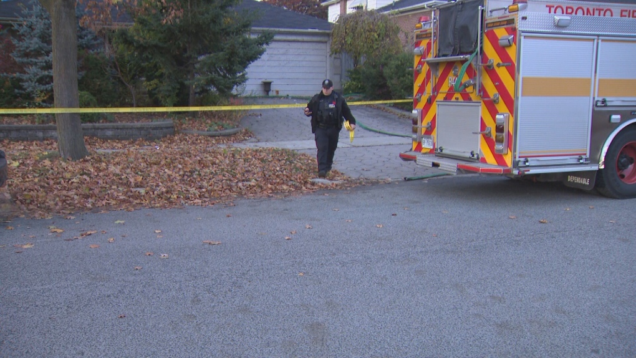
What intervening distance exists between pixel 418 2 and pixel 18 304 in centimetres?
2354

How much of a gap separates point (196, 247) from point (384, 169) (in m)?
5.81

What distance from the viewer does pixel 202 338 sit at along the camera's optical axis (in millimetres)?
4004

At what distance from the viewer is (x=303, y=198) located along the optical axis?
880 centimetres

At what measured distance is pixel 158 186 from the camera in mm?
8891

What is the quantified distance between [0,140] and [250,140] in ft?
18.6

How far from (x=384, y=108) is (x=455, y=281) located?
15160mm

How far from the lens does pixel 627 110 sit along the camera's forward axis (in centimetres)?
841

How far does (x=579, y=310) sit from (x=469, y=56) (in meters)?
4.61

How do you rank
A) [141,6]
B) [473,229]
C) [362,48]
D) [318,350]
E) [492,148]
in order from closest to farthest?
[318,350] < [473,229] < [492,148] < [141,6] < [362,48]

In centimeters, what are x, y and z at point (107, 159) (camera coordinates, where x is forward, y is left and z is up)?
(1034, 382, 36)

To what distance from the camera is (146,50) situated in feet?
48.0

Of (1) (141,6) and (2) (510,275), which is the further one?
(1) (141,6)

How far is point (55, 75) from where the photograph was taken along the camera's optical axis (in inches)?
392

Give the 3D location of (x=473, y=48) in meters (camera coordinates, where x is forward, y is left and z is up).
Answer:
(8.23, -2.25, 1.88)

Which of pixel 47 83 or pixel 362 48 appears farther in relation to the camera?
pixel 362 48

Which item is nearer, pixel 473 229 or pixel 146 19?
pixel 473 229

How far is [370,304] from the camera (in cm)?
461

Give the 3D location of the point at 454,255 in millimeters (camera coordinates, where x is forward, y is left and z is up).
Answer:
(5863, -1407, -785)

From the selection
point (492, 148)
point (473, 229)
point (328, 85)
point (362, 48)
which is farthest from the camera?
point (362, 48)

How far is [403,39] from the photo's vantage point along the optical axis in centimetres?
2498

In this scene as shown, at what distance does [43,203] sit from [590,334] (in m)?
6.97

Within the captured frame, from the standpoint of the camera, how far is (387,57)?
20125 millimetres
